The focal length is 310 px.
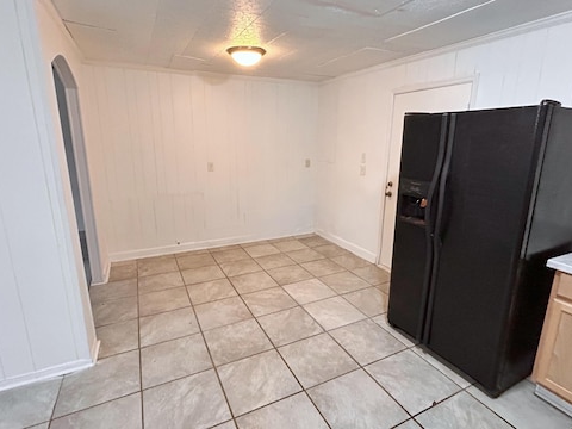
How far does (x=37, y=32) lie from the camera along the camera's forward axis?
169cm

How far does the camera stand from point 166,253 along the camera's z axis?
4182mm

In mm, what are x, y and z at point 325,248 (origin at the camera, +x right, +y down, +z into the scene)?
(574, 479, 4413)

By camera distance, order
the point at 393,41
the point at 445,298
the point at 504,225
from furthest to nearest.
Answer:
the point at 393,41 > the point at 445,298 > the point at 504,225

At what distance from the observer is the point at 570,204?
1746 millimetres

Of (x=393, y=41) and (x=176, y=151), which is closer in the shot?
(x=393, y=41)

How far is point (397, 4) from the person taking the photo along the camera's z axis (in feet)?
6.01

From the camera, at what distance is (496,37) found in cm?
230

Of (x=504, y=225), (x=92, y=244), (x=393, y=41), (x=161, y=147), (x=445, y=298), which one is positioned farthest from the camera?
(x=161, y=147)

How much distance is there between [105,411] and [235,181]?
305 centimetres

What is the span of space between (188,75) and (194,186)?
1.35 meters

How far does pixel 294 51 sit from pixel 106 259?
303cm

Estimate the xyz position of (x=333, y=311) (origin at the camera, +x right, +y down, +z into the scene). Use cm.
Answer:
(43, 87, 278)

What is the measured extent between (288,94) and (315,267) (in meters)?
2.45

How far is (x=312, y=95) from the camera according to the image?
4.59 m

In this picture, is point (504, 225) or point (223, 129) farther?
point (223, 129)

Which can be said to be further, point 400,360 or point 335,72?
point 335,72

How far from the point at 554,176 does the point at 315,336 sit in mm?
1856

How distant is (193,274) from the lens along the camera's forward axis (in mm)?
3562

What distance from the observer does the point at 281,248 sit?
4417 mm

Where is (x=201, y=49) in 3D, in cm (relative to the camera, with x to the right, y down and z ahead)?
(-76, -151, 290)

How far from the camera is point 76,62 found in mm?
3010

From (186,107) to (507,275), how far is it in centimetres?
370
